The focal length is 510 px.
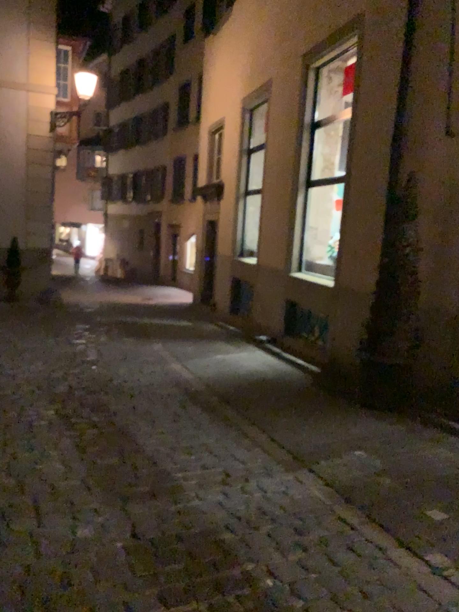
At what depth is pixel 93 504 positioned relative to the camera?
271cm

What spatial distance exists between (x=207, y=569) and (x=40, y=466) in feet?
4.44

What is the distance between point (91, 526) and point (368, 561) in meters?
1.34

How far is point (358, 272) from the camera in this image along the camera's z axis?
4.99m

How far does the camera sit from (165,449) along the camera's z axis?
3.58 meters

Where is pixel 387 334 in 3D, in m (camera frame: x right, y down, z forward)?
(1.47, 0.33, 4.75)

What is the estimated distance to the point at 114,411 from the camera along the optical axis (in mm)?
4293

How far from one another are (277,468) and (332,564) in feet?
3.49

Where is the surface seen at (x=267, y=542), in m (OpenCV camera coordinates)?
(0.19, 1.19, 2.51)

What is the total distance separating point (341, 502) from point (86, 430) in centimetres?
189

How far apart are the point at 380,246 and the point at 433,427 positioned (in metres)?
1.67

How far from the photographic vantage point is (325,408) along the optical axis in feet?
15.5

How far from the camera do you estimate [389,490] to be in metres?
3.16

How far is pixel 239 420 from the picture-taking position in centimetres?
436

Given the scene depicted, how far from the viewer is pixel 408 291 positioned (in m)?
4.73

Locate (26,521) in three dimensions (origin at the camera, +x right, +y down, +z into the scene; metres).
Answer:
(-0.98, 1.08, 2.49)

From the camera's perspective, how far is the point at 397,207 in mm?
4676
